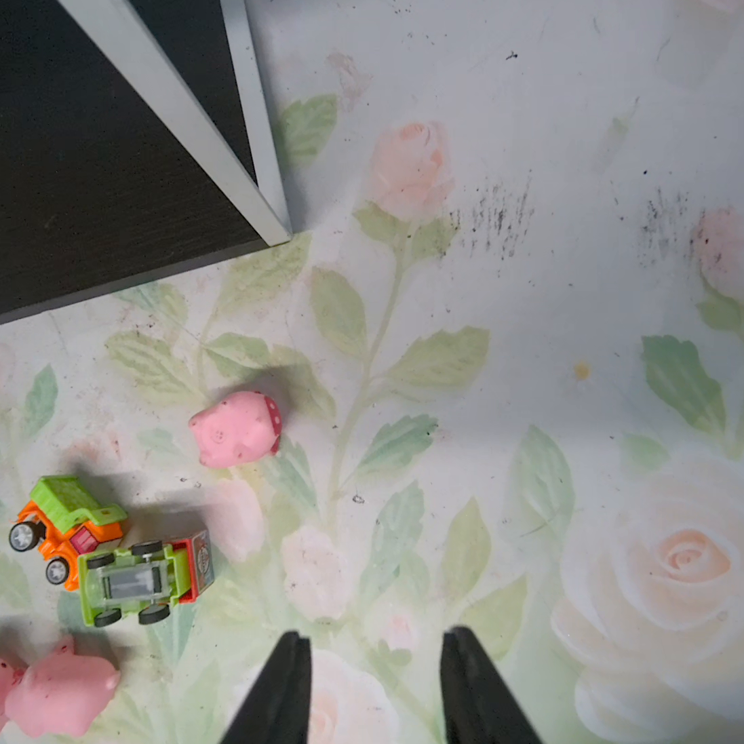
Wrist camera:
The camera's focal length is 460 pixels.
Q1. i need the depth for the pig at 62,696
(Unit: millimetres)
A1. 213 millimetres

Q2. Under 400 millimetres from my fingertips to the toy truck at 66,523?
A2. Yes

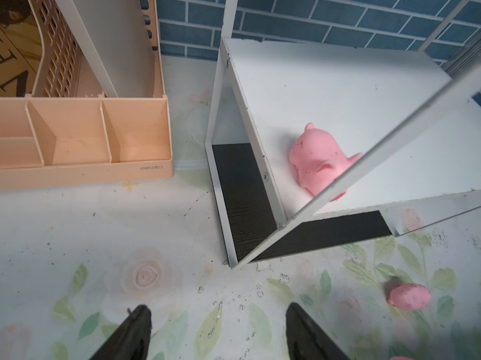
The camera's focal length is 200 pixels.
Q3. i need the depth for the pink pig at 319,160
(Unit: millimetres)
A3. 126 millimetres

